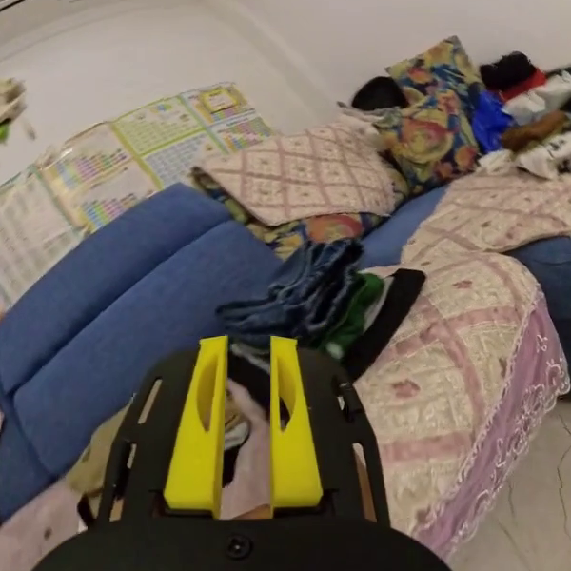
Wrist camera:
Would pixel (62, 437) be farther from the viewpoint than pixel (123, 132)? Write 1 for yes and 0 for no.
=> 0
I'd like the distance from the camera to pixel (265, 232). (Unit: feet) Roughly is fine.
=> 6 feet
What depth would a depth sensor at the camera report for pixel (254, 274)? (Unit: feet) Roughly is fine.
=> 5 feet
